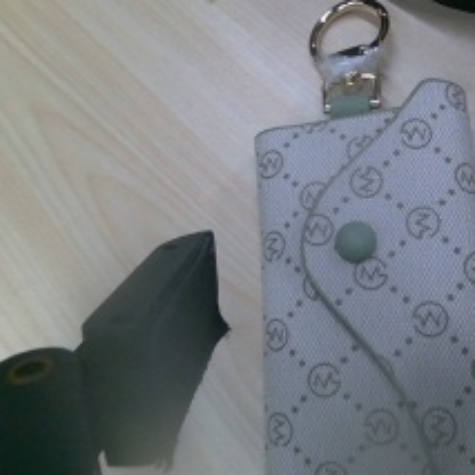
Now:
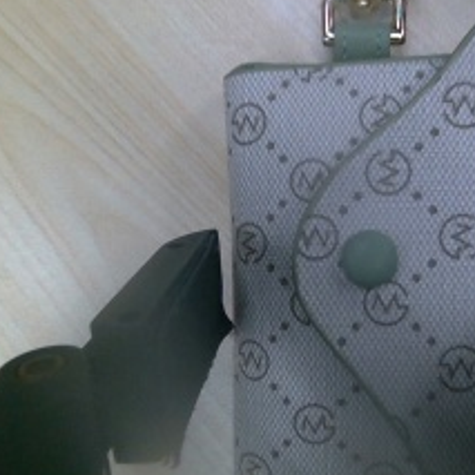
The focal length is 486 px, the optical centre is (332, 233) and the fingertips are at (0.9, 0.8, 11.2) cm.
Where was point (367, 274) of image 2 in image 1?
[355, 251]
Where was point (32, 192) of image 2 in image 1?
[117, 238]
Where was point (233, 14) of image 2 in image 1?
[262, 103]
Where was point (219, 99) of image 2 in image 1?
[253, 159]
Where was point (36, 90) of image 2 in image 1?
[125, 166]
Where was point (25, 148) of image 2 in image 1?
[115, 206]
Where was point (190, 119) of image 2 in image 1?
[232, 176]
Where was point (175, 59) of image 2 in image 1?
[221, 135]
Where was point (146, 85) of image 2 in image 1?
[201, 155]
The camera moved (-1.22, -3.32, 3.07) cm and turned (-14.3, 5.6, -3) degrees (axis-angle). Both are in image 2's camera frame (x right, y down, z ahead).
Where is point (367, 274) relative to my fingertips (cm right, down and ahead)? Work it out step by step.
Match in image 1: (355, 251)
Lens distortion: small
Without the rotation = (355, 251) rotated by (14.3, -5.6, 3) degrees = (309, 128)
Disparity in y = 128 - 274 = -146 px
Pixels from centre = 128 - 233 = -105 px
Depth = (focal length · move down - pixels from centre · move ahead) / disparity = (486 · (-3.32) - (-105) · 3.07) / (-146) = (-1613.52 - (-322.35)) / (-146) = -1291.17 / (-146) = 8.8 cm
Right of the camera = (x - centre x) · depth / focal length = (367 - 332) · 8.8 / 486 = 0.6 cm
Down from the camera = (y - centre y) · depth / focal length = (274 - 233) · 8.8 / 486 = 0.7 cm
From the fingertips = (right, down, depth) - fingertips = (0.6, 0.7, 8.8) - (0.9, 0.8, 11.2) = (-0.3, -0.1, -2.4) cm
Would closing now pinch that exact spot? yes
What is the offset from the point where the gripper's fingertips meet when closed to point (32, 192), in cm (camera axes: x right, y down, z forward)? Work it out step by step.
Match in image 1: (117, 238)
Lens distortion: small
Without the rotation = (117, 238) rotated by (14.3, -5.6, 3) degrees = (52, 98)
Disparity in y = 98 - 192 = -94 px
Pixels from centre = 98 - 233 = -135 px
Depth = (focal length · move down - pixels from centre · move ahead) / disparity = (486 · (-3.32) - (-135) · 3.07) / (-94) = (-1613.52 - (-414.45)) / (-94) = -1199.07 / (-94) = 12.8 cm
Right of the camera = (x - centre x) · depth / focal length = (32 - 332) · 12.8 / 486 = -7.9 cm
Down from the camera = (y - centre y) · depth / focal length = (192 - 233) · 12.8 / 486 = -1.1 cm
From the fingertips = (right, down, depth) - fingertips = (-7.9, -1.1, 12.8) - (0.9, 0.8, 11.2) = (-8.8, -1.9, 1.6) cm
Would closing now pinch that exact spot? no
